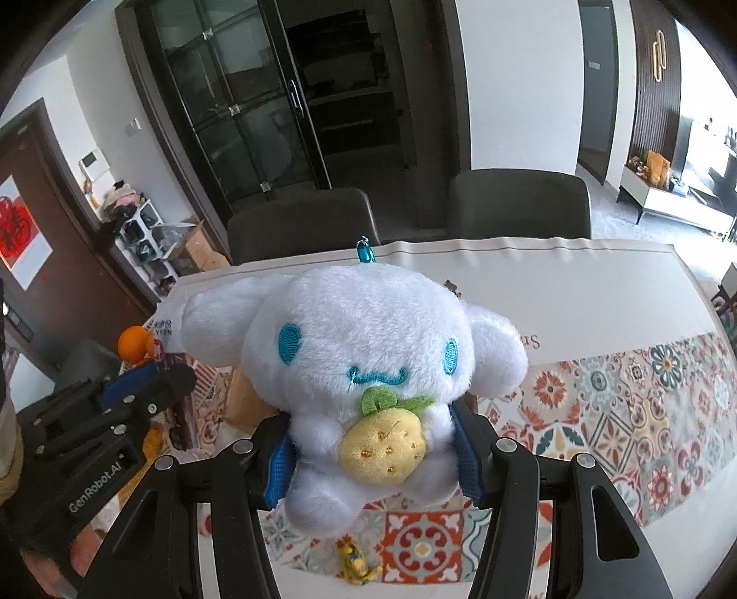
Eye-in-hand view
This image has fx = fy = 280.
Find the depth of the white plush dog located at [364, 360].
7.6 centimetres.
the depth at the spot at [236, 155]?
124.5 centimetres.
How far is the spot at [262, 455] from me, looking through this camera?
7.1 centimetres.
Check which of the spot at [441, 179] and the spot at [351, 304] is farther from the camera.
The spot at [441, 179].
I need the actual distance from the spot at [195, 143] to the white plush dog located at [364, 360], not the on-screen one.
175.2 centimetres.
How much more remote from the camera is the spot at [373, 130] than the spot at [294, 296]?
252.1 centimetres.
